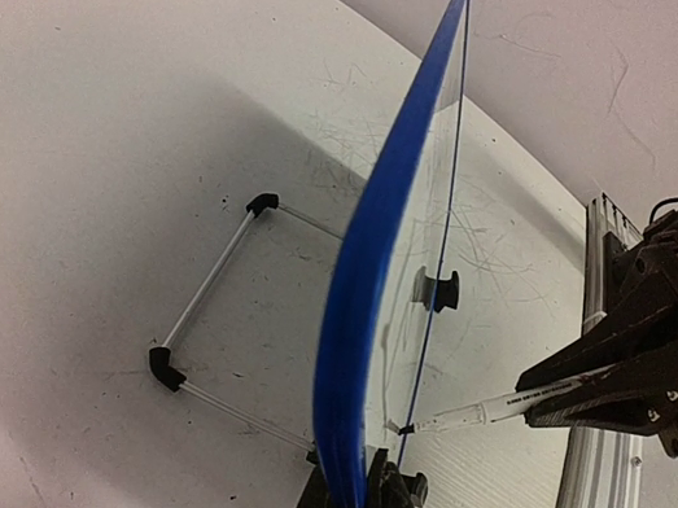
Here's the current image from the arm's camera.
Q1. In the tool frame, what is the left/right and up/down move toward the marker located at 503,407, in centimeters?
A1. Move the gripper 5.8 centimetres to the right and 4.0 centimetres down.

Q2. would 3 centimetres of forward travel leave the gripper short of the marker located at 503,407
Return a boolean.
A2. True

